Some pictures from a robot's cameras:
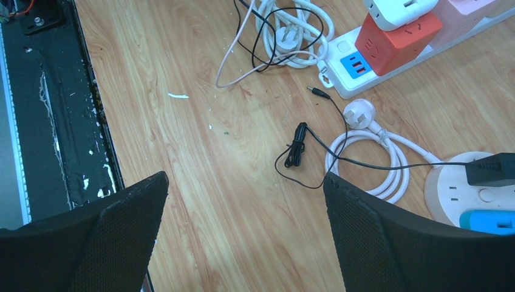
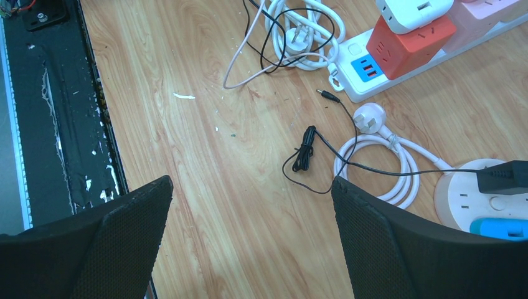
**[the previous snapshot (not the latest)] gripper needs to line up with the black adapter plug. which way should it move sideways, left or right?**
Right

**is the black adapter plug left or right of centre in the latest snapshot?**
Right

